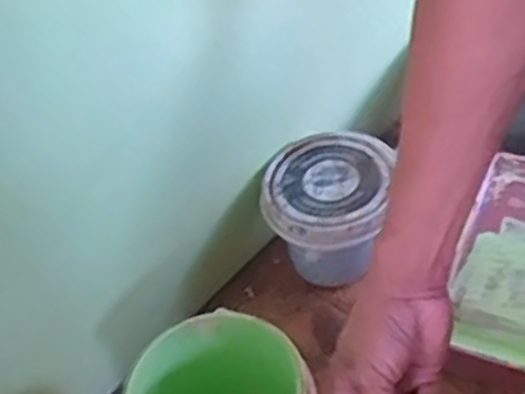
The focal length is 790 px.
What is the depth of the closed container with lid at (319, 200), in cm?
105.7
